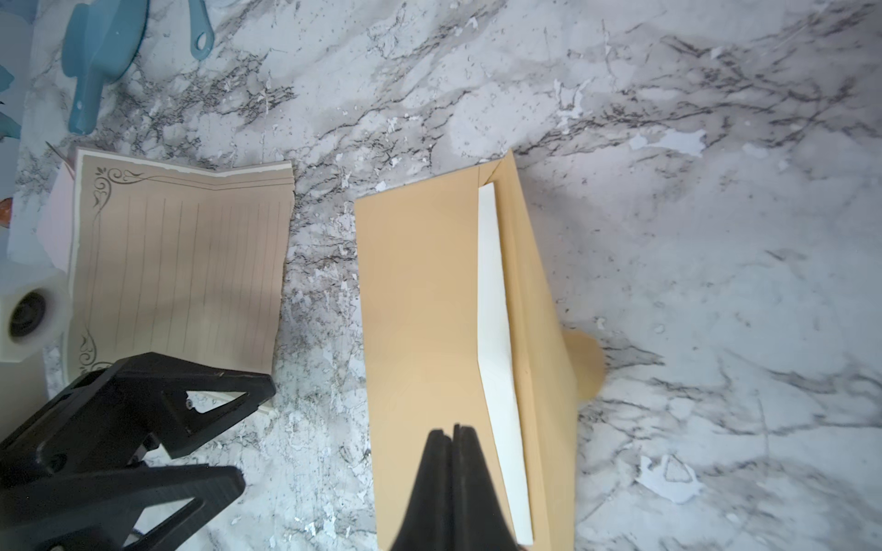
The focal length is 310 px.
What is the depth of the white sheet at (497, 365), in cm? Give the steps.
Physical size: about 1.9 cm
Edge pixels: (479, 368), (512, 364)
Size in the image = sqrt((512 - 479)^2 + (368 - 364)^2) = 33 px
Depth = focal length * physical size / size in the image = 310 * 1.9 / 33 = 17.8 cm
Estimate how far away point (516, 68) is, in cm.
18.9
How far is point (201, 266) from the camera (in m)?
0.28
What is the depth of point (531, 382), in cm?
16.5
